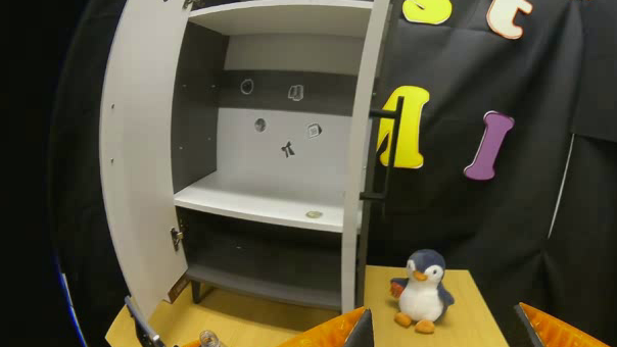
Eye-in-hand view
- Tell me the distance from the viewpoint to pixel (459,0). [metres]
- 0.93 metres
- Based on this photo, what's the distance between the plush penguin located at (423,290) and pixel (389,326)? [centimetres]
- 15 centimetres
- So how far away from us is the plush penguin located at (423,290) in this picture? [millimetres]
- 646 millimetres
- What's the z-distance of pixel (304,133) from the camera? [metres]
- 0.89 metres
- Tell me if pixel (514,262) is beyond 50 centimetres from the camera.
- yes
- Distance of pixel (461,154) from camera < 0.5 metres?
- no
